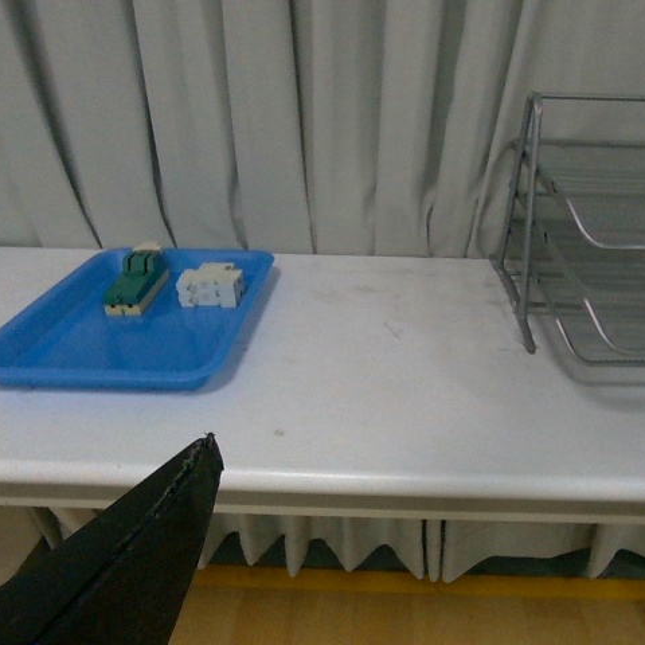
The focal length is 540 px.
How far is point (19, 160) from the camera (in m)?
0.76
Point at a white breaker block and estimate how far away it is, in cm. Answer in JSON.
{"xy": [212, 285], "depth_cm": 67.8}
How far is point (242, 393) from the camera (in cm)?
54.4
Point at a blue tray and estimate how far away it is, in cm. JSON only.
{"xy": [61, 343], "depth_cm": 62.3}
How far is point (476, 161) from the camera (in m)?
0.74
